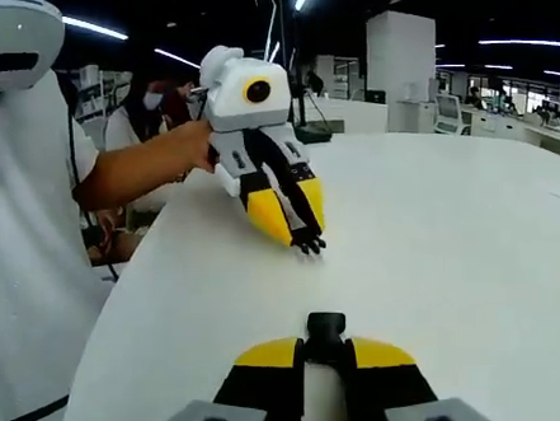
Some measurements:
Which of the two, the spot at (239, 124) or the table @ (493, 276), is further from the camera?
The spot at (239, 124).
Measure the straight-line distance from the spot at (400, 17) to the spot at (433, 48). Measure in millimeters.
852mm.
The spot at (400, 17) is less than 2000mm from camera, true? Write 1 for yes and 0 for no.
0
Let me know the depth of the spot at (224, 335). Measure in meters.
0.138m.
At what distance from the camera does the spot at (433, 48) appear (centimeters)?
360.8cm.
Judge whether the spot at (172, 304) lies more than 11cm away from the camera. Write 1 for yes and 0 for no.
1
